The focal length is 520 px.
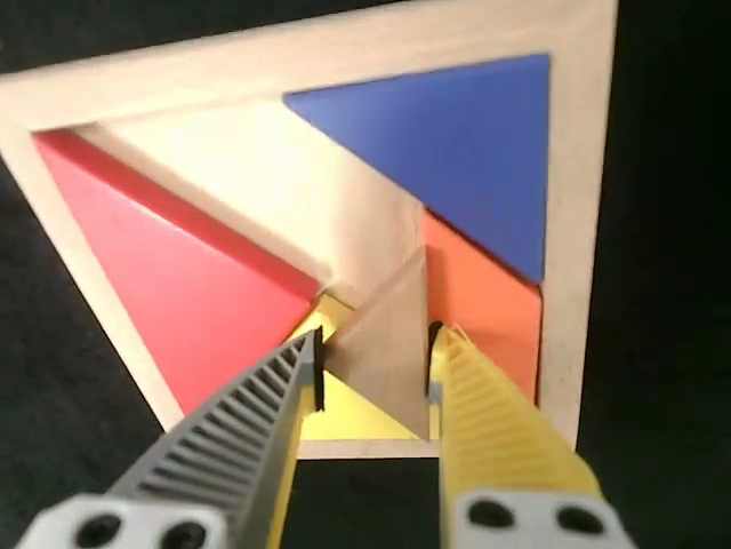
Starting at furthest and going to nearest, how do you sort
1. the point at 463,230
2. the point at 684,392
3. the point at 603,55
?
the point at 684,392 > the point at 463,230 > the point at 603,55

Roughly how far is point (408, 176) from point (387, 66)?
0.02m

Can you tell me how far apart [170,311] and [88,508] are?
67 mm

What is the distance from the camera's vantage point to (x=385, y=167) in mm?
107

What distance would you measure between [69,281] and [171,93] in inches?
2.55

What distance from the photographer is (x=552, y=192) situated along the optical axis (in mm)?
105

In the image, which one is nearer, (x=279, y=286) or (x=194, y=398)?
(x=279, y=286)

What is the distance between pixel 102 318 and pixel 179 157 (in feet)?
0.17

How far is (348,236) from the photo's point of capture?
0.401 ft

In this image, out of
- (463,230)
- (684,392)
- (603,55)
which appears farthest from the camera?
(684,392)

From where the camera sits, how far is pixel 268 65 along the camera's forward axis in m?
0.10

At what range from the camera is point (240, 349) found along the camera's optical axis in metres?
0.14

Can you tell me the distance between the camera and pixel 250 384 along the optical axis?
10.7 centimetres

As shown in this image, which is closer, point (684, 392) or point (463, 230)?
point (463, 230)

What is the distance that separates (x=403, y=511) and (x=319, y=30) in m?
0.16

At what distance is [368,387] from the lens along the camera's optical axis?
4.81 inches

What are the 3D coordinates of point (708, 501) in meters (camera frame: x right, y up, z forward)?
(0.112, -0.073, 0.162)

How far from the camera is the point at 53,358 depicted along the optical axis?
15.4 centimetres

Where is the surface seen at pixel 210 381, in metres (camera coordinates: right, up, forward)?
(-0.041, -0.032, 0.149)

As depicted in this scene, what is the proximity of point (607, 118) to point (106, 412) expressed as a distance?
16.1 centimetres

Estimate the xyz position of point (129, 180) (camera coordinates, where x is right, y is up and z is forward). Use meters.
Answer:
(-0.051, 0.020, 0.118)

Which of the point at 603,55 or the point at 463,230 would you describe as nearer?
the point at 603,55

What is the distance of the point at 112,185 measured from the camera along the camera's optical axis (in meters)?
0.12
